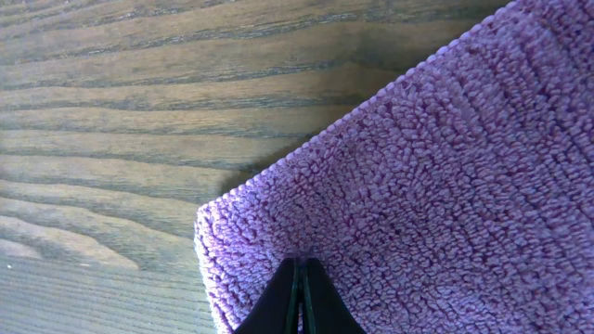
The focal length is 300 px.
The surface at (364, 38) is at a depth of 7.8 centimeters.
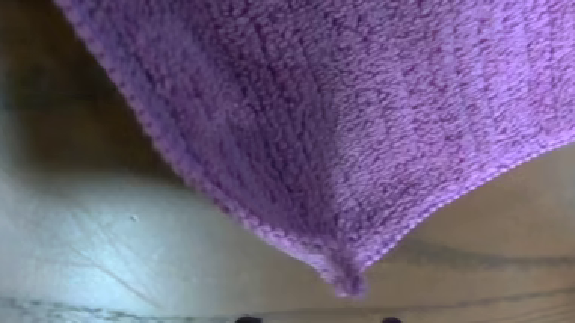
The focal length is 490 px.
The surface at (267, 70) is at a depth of 10.4 centimeters.
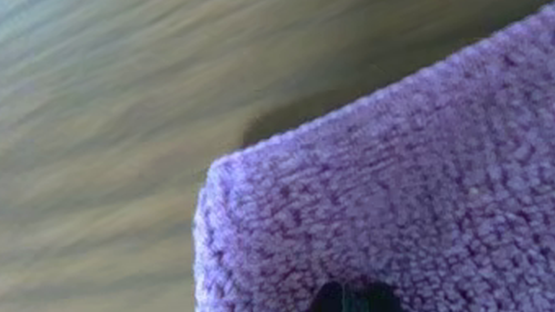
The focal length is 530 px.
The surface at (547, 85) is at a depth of 7.3 centimeters.
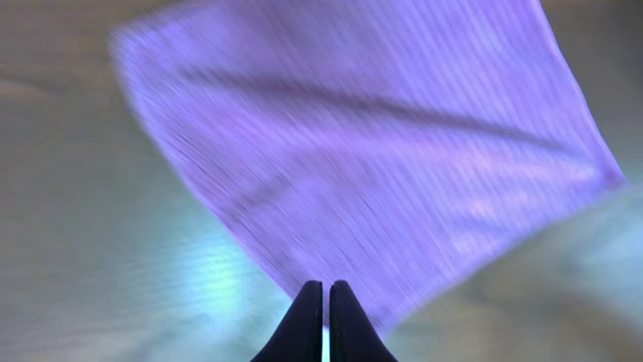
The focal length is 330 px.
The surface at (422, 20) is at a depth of 24.0 centimeters.
